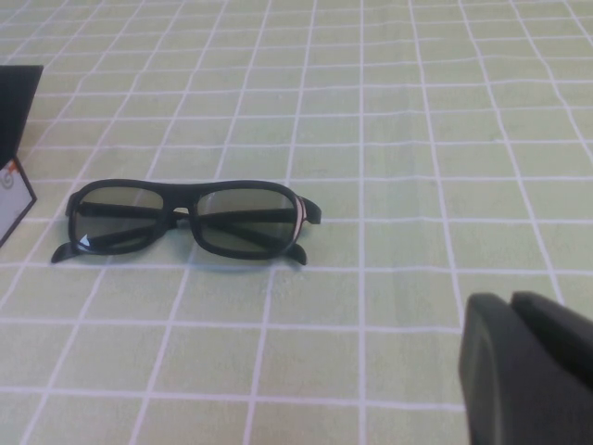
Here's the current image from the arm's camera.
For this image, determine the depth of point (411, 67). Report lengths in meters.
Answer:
0.470 m
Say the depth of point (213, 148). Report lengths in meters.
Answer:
0.408 m
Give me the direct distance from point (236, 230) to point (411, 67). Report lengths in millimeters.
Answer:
239 mm
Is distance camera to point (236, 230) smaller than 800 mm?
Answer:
Yes
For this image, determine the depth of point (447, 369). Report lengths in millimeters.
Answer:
258 mm
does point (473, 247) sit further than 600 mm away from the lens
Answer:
No
